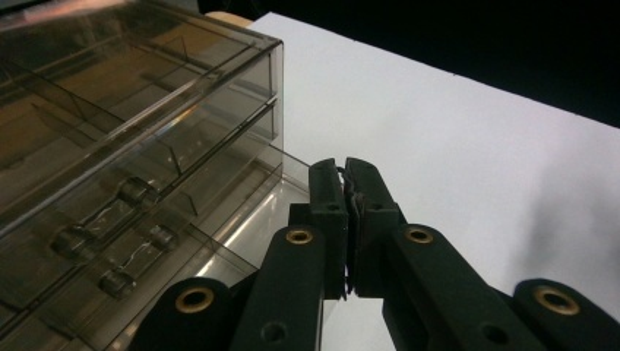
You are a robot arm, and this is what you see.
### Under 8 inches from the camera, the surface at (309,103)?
No

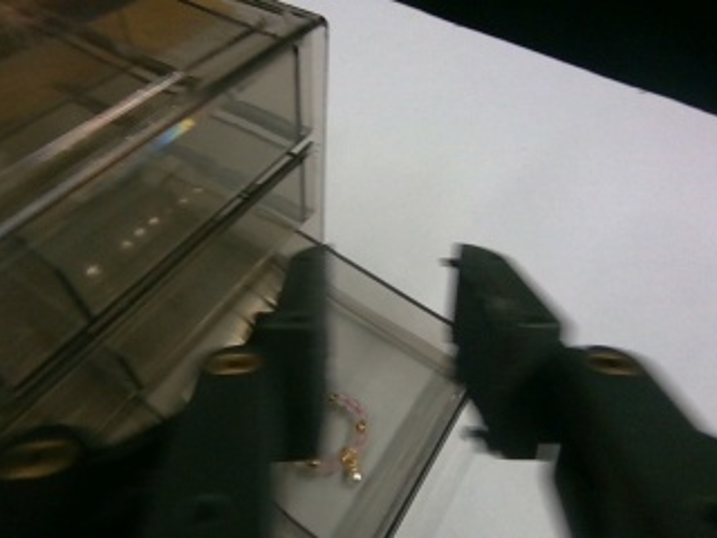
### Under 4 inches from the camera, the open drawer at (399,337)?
No

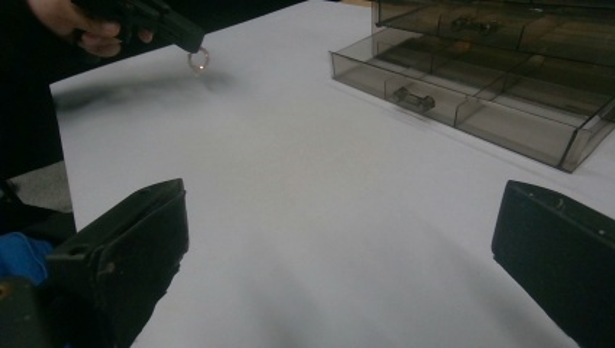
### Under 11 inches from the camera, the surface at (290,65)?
No

